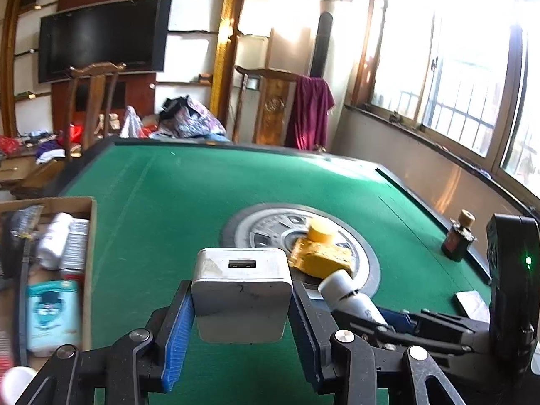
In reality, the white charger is 4.3 centimeters wide.
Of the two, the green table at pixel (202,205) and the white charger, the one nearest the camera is the white charger.
